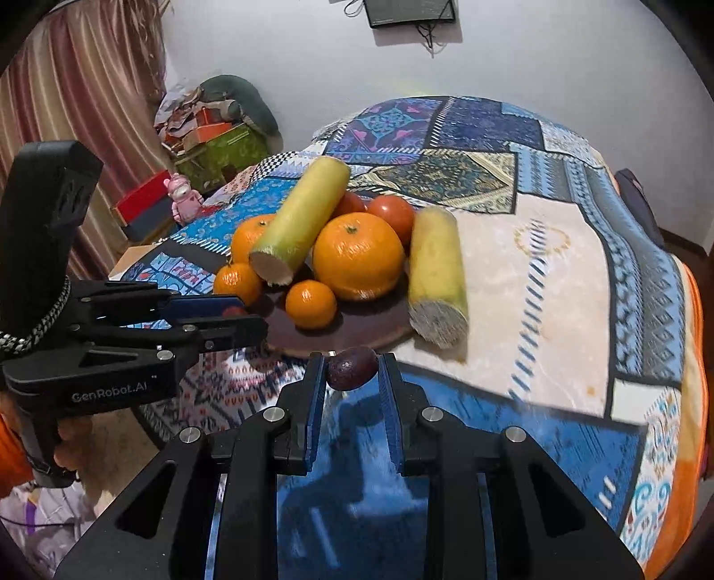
check: width of the small orange fruit @ (311, 304) < 4.7 centimetres? Answer: yes
The patterned blanket @ (583, 349) and the small orange fruit @ (311, 304): distance? Answer: 18.9 centimetres
Checking: how far is the patterned blanket @ (583, 349) from my camera right now? Answer: 13.1 centimetres
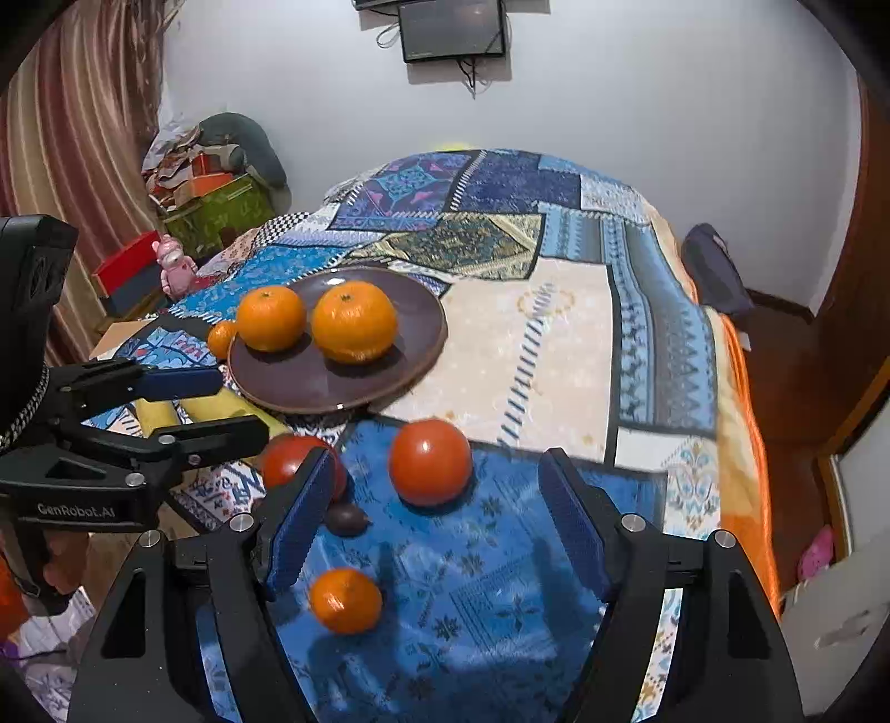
The small orange fruit @ (354, 320) and the dark brown plate @ (295, 380): distance? Answer: 7.5 centimetres
Checking: how far is the patterned blanket @ (582, 345) from my camera right now? Answer: 24.6 centimetres
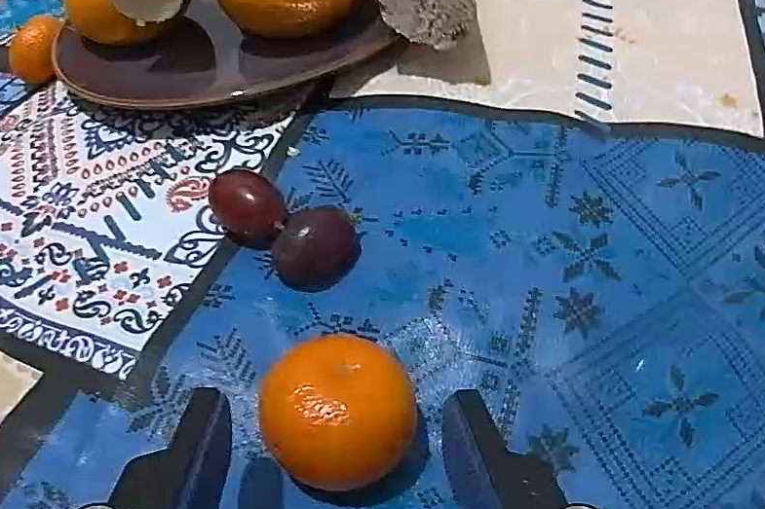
The plate @ (205, 57) and the small orange fruit @ (335, 405): distance? Answer: 19.7 centimetres
Checking: how far is the plate @ (205, 57) from my camera right now? Answer: 26.1 centimetres
